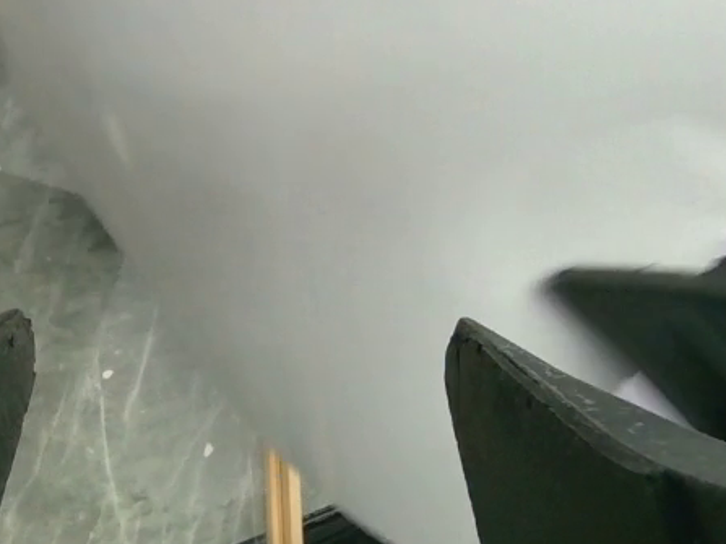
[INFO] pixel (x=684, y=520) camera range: 7cm
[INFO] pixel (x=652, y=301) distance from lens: 24cm
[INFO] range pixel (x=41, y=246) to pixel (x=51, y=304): 3cm
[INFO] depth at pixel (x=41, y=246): 39cm
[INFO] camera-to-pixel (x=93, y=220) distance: 42cm
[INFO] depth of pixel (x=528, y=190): 26cm
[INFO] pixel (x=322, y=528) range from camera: 60cm
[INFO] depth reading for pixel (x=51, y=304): 39cm
